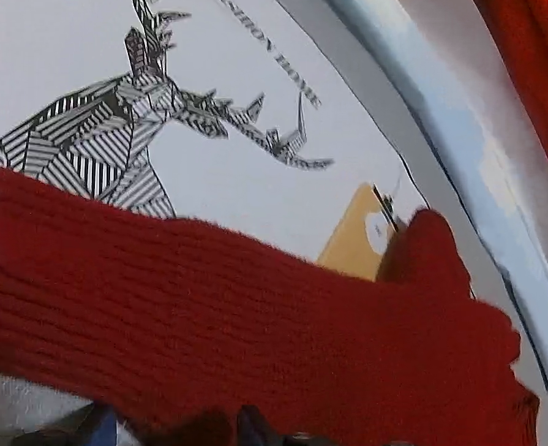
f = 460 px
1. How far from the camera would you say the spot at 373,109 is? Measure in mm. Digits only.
399
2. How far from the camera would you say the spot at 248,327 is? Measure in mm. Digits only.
188
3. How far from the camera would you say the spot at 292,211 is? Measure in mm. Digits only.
262
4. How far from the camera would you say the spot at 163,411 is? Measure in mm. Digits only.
154
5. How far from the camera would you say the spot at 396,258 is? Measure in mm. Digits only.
313
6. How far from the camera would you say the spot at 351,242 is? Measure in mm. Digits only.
294
